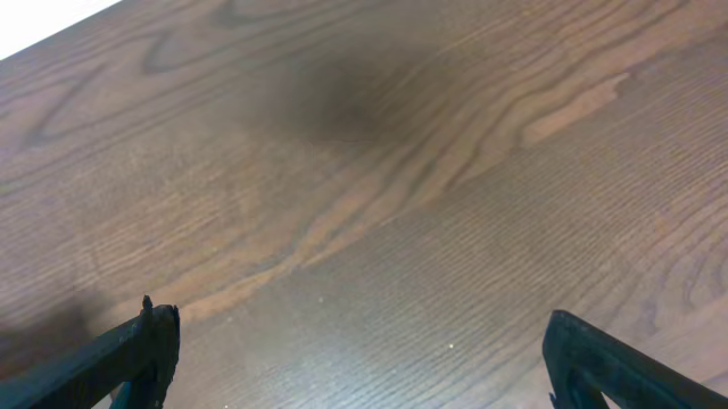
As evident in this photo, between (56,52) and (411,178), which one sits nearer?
(411,178)

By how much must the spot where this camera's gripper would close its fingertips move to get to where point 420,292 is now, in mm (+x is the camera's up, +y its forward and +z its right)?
(-41, 215, 50)

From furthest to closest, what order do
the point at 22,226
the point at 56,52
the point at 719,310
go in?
the point at 56,52
the point at 22,226
the point at 719,310

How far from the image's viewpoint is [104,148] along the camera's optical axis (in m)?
0.36

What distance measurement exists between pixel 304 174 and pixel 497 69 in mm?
207

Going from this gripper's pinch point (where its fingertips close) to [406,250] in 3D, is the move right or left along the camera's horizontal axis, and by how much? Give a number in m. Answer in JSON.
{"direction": "right", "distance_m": 0.040}

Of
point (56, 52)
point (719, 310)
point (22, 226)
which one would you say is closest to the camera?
point (719, 310)

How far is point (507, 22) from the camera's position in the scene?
14.05 inches

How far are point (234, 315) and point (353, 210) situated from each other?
5.36 inches

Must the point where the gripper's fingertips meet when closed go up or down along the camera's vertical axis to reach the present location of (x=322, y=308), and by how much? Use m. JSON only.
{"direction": "down", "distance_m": 0.055}

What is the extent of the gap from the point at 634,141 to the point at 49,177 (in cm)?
54.8

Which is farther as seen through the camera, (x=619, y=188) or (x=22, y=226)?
(x=22, y=226)

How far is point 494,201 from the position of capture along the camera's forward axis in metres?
0.32

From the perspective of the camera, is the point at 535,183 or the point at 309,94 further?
the point at 309,94

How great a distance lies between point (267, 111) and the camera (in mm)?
354

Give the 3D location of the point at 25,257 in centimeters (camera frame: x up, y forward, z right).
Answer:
(-5.1, 34.1, -31.3)

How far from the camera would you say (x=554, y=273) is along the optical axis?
30.6cm

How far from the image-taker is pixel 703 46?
338 millimetres

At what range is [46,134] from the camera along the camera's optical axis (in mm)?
366

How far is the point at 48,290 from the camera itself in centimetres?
33.3

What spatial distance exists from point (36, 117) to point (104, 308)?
8.31 inches

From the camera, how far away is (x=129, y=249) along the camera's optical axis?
33.6 centimetres

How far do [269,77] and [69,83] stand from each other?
21.0 centimetres

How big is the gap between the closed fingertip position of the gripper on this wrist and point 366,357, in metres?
0.23

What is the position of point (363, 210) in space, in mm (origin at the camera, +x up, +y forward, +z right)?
(-7, 328, 3)

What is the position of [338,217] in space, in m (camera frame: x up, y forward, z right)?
(-0.013, 0.328, -0.020)

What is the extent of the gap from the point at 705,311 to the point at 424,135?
26.7 cm
